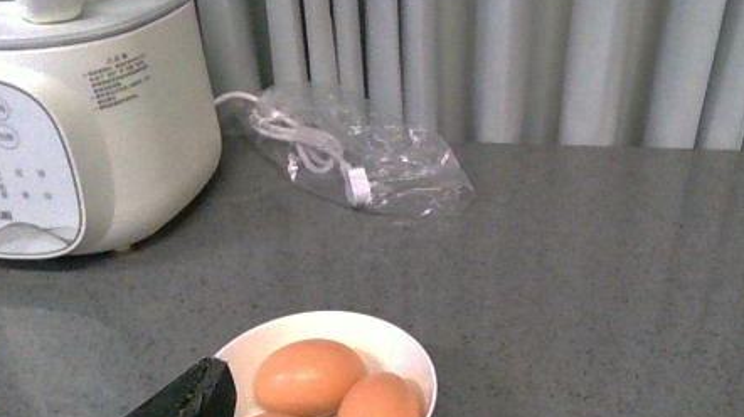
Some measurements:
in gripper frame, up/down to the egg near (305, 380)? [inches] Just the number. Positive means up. -6.7
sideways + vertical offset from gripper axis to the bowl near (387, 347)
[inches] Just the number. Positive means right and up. (-1.4, -6.7)
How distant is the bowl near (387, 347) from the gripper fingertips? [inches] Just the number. 10.7
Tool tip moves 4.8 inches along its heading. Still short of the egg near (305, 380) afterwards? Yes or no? yes
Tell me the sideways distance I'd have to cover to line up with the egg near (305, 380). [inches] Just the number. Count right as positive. -3.0
